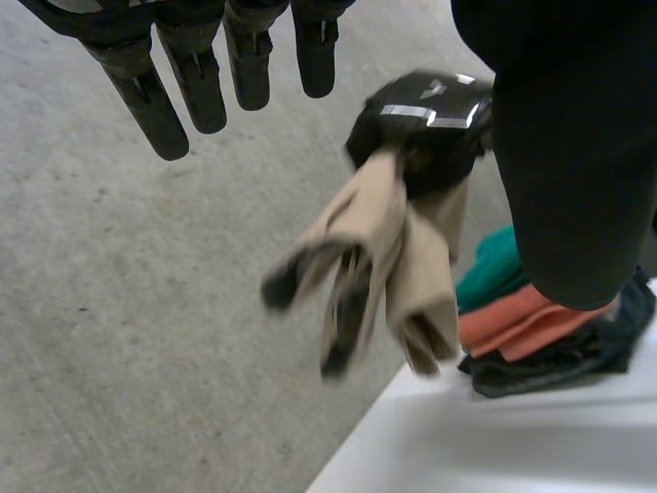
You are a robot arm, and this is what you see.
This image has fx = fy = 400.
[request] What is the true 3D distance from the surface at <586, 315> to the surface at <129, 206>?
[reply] My estimate is 66.2 centimeters.
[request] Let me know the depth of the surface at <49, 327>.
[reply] 51.6 centimeters, roughly.
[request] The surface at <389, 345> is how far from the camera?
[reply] Estimated at 88.6 centimeters.
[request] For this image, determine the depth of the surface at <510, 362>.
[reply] I'd say 56.5 centimeters.
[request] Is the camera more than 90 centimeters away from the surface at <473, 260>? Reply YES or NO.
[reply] YES.
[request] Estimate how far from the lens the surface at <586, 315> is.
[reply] Roughly 48.5 centimeters.
